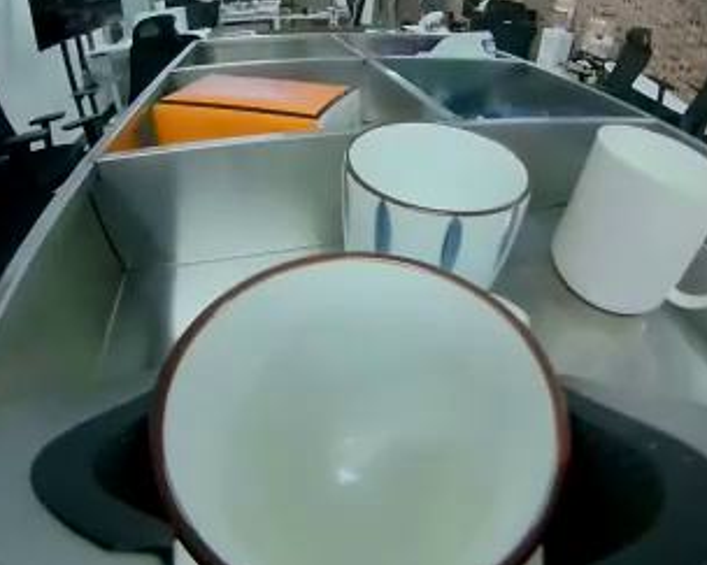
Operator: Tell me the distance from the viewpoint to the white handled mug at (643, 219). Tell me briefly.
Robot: Roughly 14.4 cm from the viewpoint.
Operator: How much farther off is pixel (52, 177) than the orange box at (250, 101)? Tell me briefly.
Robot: 135.0 cm.
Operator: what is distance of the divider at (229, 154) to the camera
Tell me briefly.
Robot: I'd estimate 17.5 cm.
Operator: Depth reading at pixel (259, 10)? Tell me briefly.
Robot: Roughly 411.6 cm.
